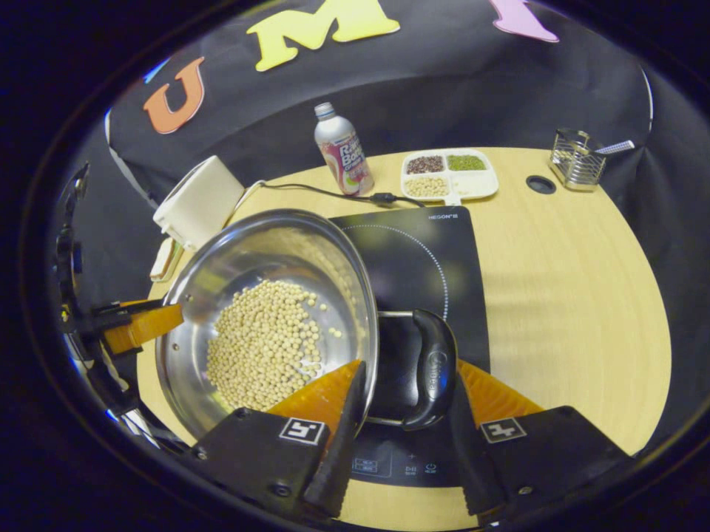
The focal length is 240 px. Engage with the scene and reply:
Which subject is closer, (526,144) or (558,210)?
(558,210)

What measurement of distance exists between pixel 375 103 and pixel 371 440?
651mm

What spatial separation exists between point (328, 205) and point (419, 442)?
426 mm

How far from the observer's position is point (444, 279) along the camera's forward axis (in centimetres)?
21.4

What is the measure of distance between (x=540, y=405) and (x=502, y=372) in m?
0.07

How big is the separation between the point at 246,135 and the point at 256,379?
0.66 m

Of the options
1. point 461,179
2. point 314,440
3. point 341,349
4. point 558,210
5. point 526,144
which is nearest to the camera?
point 314,440

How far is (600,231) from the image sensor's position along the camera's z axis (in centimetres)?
20.3

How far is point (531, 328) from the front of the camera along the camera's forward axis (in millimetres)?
193

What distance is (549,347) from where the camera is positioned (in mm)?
172

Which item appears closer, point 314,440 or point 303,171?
point 314,440

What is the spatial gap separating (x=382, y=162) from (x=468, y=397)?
49.2 centimetres

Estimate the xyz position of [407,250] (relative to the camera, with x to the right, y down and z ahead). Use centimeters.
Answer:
(5.5, -1.9, 24.9)

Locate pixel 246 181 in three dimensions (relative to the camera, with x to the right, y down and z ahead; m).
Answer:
(-0.371, -0.311, 0.682)

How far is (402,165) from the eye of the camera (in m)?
0.41

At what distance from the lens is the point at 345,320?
8.01 inches

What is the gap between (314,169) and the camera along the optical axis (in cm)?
54.7

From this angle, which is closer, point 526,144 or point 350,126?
point 350,126

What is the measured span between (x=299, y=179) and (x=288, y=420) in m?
0.57

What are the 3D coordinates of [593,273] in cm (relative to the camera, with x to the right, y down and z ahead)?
(29.4, 0.8, 18.4)

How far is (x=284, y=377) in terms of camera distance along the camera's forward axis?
0.20 meters

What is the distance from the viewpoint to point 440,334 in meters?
0.12

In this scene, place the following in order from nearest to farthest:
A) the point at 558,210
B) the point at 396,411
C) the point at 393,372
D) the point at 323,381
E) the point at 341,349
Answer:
the point at 323,381, the point at 396,411, the point at 393,372, the point at 341,349, the point at 558,210
